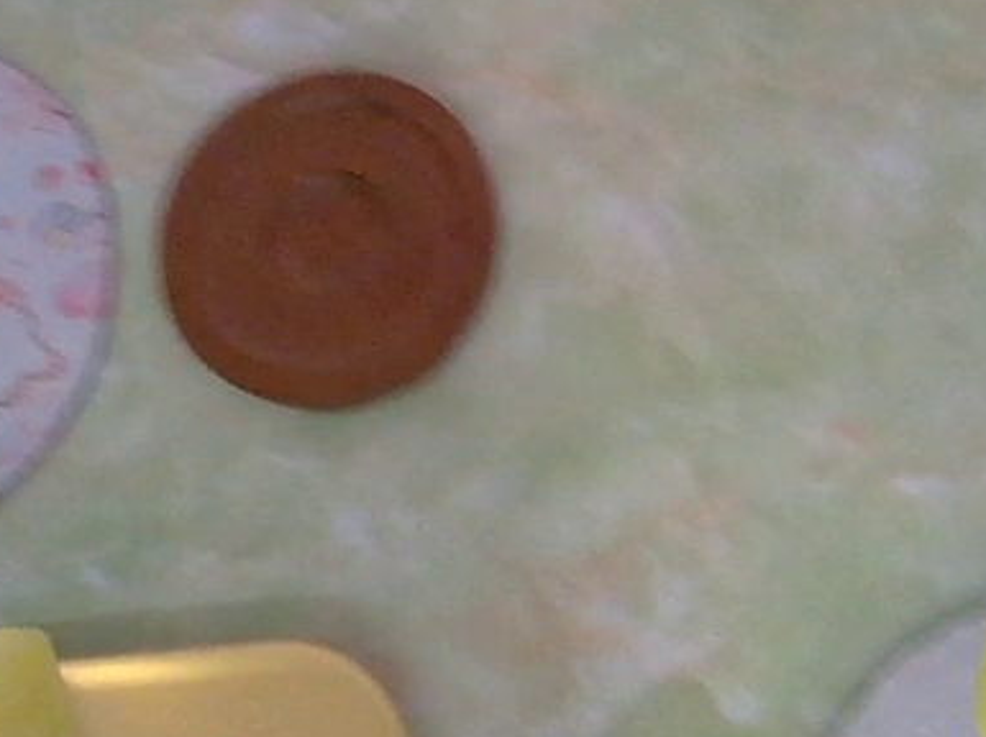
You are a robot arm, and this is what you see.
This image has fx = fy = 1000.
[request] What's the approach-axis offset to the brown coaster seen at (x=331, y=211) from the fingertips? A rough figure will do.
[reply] about 9 in
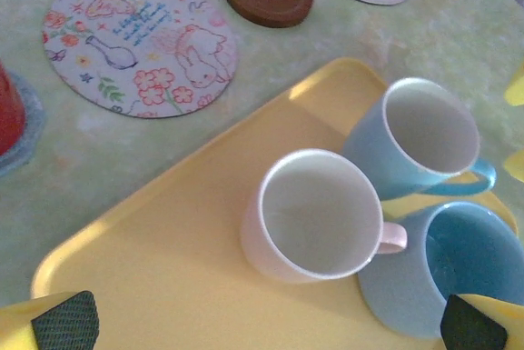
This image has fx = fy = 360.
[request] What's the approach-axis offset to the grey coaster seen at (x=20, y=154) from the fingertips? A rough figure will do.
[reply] about 7 in
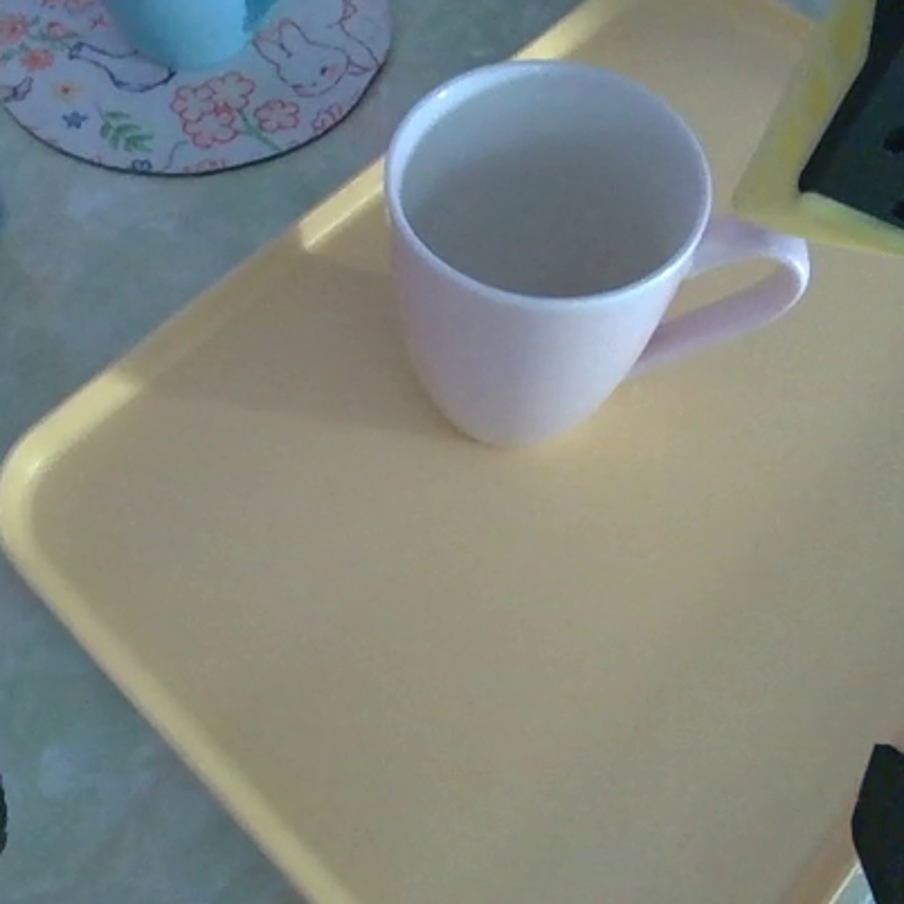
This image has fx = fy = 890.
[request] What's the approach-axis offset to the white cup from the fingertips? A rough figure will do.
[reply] about 8 in
